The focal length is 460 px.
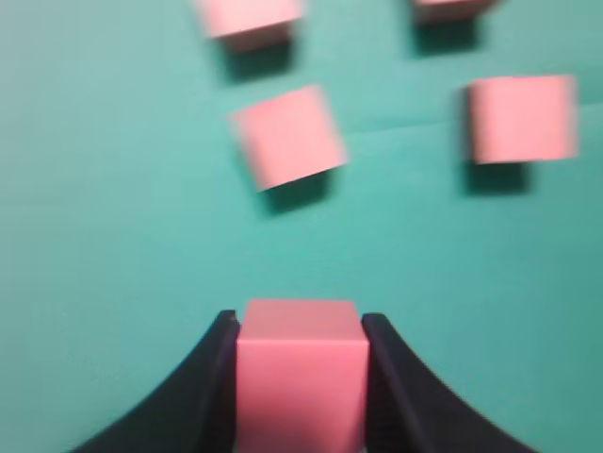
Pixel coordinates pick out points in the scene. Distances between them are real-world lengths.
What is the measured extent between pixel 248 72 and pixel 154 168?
0.06 meters

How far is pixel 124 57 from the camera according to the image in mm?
197

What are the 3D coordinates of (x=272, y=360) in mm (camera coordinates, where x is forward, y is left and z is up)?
(102, 7, -33)

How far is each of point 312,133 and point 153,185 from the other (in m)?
0.08

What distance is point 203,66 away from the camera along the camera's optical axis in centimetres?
19.7

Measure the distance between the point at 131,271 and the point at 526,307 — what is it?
0.581 feet

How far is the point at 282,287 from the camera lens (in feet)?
0.69

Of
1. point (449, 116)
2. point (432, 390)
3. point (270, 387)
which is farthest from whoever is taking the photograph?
point (449, 116)

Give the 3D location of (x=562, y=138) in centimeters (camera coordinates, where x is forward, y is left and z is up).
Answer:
(17.2, -9.5, 2.6)

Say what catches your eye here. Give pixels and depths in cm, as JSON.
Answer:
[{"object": "held cube", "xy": [301, 373], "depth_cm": 10.3}]

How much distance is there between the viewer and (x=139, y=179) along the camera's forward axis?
0.669 feet

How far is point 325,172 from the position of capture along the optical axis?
0.659ft

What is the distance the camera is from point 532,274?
0.20 meters

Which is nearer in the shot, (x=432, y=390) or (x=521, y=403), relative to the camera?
(x=432, y=390)

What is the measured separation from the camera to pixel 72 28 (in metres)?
0.20

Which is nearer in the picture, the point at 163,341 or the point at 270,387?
the point at 270,387

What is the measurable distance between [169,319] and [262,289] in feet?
0.15

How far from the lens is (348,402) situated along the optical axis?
0.340 ft
